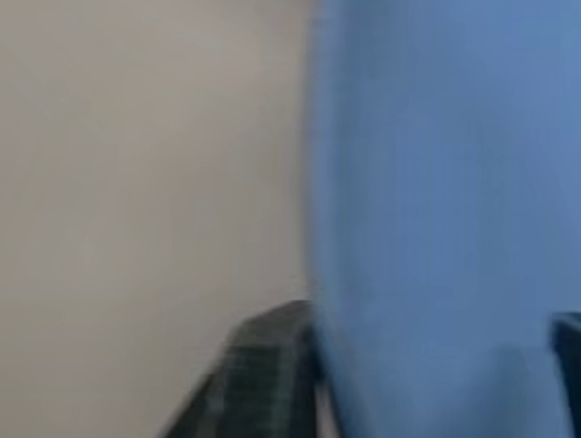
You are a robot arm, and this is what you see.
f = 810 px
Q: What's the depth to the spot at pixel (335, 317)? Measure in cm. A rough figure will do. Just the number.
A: 9
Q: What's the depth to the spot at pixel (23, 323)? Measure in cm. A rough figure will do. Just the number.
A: 17
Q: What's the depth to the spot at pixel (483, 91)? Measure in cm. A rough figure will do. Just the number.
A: 11
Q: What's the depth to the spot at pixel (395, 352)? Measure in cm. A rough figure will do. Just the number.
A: 9
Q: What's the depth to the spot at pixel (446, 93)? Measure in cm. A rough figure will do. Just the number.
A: 11
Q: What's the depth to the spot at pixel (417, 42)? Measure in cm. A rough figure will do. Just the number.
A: 10
